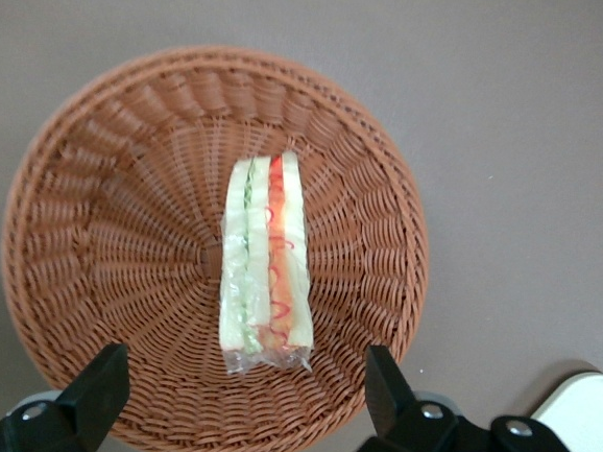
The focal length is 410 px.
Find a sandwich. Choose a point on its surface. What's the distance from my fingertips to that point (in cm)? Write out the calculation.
Where the fingertips would meet: pixel (250, 351), depth ≈ 16.3 cm
Sandwich: pixel (265, 263), depth ≈ 25.3 cm
Ahead = object depth − fingertip depth = 25.3 − 16.3 = 9.0 cm
Right of the fingertips ≈ 0.3 cm
Down from the fingertips ≈ -2.6 cm
Straight-line distance = √(ahead² + right² + down²) = √(9.0² + 0.3² + (-2.6)²) = 9.4 cm
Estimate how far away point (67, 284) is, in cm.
30.8
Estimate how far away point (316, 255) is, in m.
0.317
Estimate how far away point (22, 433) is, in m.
0.096
